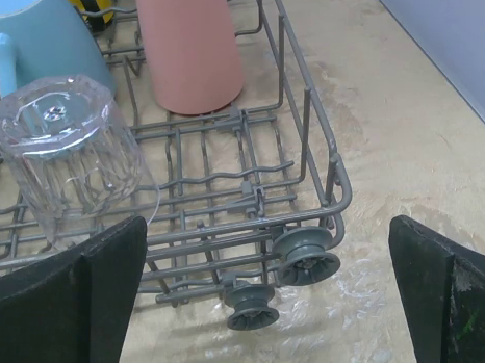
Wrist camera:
Question: Left/right offset of the light blue cup located at (32, 37) with respect to the end effector? No need to be exact. Answer in a sentence.
Answer: The off-center distance of the light blue cup located at (32, 37) from the gripper centerline is 166 mm left.

Question: How far forward, along the gripper's axis, is the light blue cup located at (32, 37) from the tips of the jaws? No need to be exact. Answer in a sentence.
Answer: Along the tool axis, the light blue cup located at (32, 37) sits beyond the tool tip by 176 mm.

Question: Measure the gap from the fingertips to the pink mug located at (187, 34). No need to be exact. Answer in a sentence.
Answer: The pink mug located at (187, 34) lies roughly 214 mm from the fingertips.

